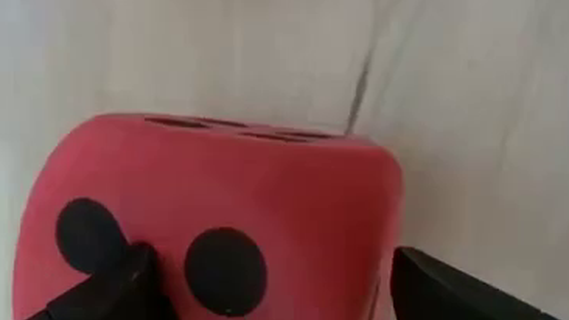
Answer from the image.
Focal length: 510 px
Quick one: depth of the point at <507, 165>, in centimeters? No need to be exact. 11 centimeters
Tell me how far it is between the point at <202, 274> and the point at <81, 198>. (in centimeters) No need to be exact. 3 centimeters
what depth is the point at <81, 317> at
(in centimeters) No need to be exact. 7 centimeters
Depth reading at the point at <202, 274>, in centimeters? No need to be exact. 9 centimeters
